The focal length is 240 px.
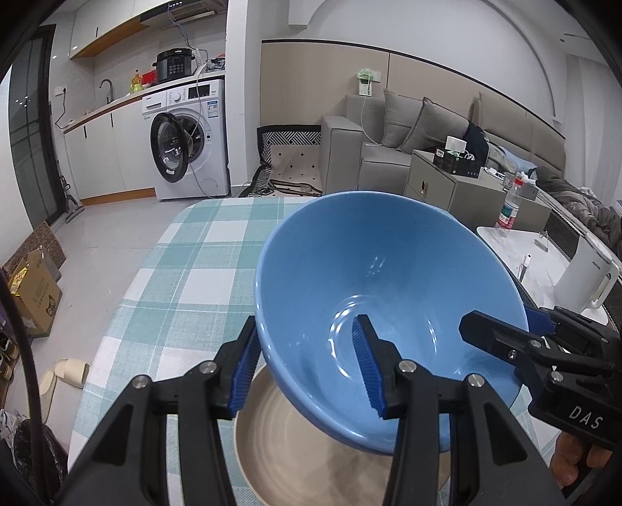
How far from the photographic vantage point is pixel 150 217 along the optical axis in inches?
55.15

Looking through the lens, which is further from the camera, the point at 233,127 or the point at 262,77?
the point at 262,77

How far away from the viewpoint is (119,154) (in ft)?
4.463

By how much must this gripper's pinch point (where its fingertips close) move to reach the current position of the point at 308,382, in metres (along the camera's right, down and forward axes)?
(0.000, 0.033, -0.012)

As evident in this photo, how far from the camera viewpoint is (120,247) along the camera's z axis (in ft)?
3.725

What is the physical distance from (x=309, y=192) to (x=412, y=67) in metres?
1.466

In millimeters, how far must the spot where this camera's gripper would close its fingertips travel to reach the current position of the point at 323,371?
37

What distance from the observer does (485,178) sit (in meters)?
0.794

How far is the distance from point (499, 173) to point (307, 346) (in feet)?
4.536

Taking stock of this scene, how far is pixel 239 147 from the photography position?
1415 millimetres

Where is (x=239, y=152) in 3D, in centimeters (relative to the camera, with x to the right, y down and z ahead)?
(-46.8, -71.0, 143.6)

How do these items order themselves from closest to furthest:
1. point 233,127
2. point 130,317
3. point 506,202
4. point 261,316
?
point 261,316, point 130,317, point 506,202, point 233,127

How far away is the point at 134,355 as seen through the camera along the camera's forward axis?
0.221m

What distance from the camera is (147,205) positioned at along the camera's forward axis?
1549 mm

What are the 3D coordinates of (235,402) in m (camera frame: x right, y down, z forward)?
(-0.025, 0.049, 0.068)

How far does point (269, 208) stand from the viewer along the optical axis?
1.722ft

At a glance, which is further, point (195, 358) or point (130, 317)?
point (130, 317)

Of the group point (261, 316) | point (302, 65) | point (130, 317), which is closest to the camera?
point (261, 316)

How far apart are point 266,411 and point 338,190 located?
1331 millimetres

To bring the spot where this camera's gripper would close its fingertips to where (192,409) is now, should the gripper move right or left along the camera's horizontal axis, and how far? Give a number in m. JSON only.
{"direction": "left", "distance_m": 0.035}

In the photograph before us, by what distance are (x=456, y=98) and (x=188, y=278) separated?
244.8 centimetres

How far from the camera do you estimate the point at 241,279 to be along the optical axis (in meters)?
0.343

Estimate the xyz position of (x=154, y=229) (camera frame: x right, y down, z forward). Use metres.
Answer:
(-0.999, -0.189, 1.292)

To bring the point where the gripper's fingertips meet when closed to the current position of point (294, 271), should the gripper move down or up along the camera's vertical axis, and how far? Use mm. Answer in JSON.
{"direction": "up", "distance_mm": 27}

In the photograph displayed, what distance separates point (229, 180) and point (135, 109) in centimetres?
99.0

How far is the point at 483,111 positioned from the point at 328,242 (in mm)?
2434
